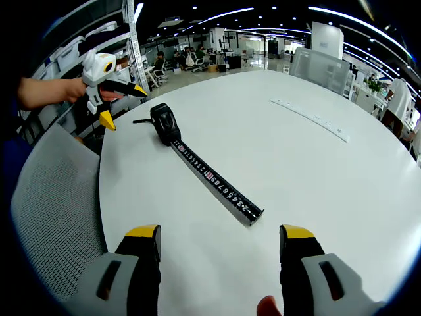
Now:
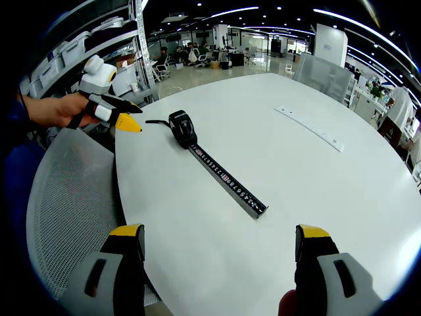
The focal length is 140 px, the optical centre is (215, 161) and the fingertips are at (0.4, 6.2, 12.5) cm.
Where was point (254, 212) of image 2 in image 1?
[245, 218]
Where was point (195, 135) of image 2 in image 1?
[178, 130]
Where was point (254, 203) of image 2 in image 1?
[246, 206]
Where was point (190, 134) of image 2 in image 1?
[172, 129]
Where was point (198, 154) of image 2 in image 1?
[181, 150]
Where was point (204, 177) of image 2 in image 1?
[186, 176]
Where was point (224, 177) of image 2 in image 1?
[208, 175]
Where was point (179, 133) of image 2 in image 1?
[160, 128]
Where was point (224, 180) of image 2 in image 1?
[208, 178]
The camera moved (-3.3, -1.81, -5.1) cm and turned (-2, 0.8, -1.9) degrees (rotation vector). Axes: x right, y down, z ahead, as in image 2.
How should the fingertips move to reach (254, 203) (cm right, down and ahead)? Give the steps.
Match in image 1: (246, 206)
Lens distortion: too large to triangulate
Depth by eye: about 22.9 cm
Right of the camera: about 6.8 cm
Down from the camera: about 7.3 cm
From the fingertips = (right, down, depth) - fingertips = (6.8, 7.3, 22.9) - (0.4, 6.2, 12.5) = (6.4, 1.1, 10.4) cm
Between the fingers? no
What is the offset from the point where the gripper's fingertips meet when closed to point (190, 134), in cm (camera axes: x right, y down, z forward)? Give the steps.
Match in image 1: (172, 129)
Lens distortion: too large to triangulate
Depth by eye: about 33.3 cm
Right of the camera: about -6.2 cm
Down from the camera: about -6.6 cm
From the fingertips = (right, down, depth) - fingertips = (-6.2, -6.6, 33.3) - (0.4, 6.2, 12.5) = (-6.6, -12.8, 20.8) cm
Between the fingers? no
